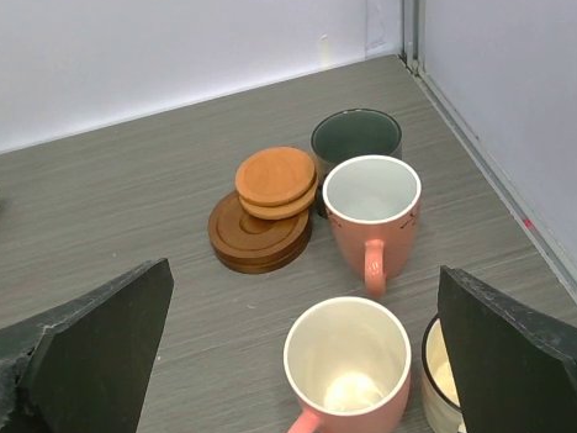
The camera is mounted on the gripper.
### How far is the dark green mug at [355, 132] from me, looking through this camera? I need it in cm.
50.8

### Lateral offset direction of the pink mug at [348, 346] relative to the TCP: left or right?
right

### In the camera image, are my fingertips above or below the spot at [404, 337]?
above

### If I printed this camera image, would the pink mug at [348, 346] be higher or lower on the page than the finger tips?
lower

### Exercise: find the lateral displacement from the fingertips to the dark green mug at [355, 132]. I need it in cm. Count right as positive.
4.9

